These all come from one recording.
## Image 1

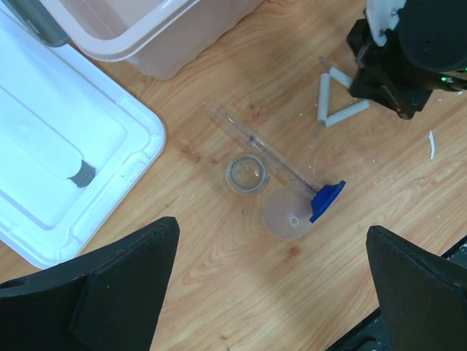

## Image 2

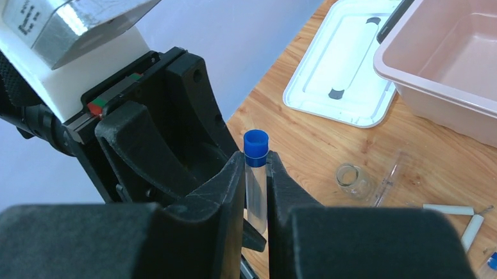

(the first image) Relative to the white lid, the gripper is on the right.
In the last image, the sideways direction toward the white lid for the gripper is right.
